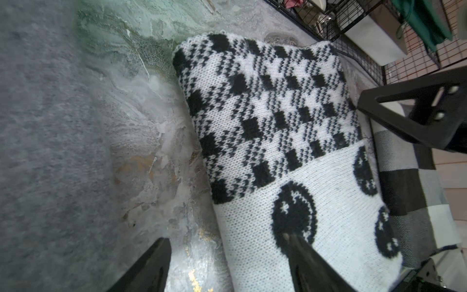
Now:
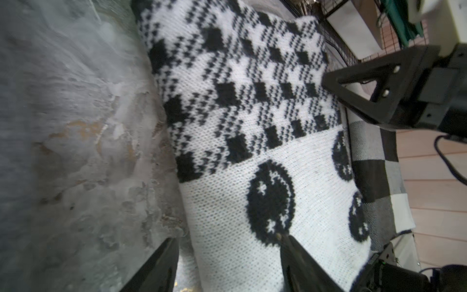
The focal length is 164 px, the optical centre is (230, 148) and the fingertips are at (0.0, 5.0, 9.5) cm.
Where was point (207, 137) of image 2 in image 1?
[236, 166]
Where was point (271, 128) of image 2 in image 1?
[291, 152]
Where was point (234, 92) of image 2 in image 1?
[257, 126]
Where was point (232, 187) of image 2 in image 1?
[258, 207]
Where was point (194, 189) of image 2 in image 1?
[227, 210]
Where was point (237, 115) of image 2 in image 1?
[260, 145]
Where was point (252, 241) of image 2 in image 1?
[277, 256]
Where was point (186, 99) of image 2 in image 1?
[218, 136]
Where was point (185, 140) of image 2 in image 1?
[219, 169]
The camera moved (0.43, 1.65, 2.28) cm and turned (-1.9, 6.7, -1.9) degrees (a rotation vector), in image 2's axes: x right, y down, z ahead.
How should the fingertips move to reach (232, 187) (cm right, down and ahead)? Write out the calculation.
In image 1: (258, 207)
Lens distortion: small, but non-square pixels can throw off triangulation
Depth by eye ≈ 11.8 cm
Right of the camera ≈ 0.2 cm
Down from the camera ≈ 2.6 cm
Offset = (right, down, depth) - fingertips = (0.2, 2.6, 11.8) - (0.0, 5.0, 9.5) = (0.2, -2.4, 2.3) cm
Would closing now pinch that exact spot? no
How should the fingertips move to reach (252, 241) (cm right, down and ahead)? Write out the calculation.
In image 1: (277, 256)
Lens distortion: small
Without the rotation = (277, 256) rotated by (1.9, -6.7, 1.9) degrees = (253, 247)
Shift in y = 247 - 241 = 6 px, too small to triangulate
Depth by eye ≈ 12.0 cm
Right of the camera ≈ 1.6 cm
Down from the camera ≈ 6.4 cm
Offset = (right, down, depth) - fingertips = (1.6, 6.4, 12.0) - (0.0, 5.0, 9.5) = (1.6, 1.4, 2.5) cm
Would closing now pinch that exact spot? no
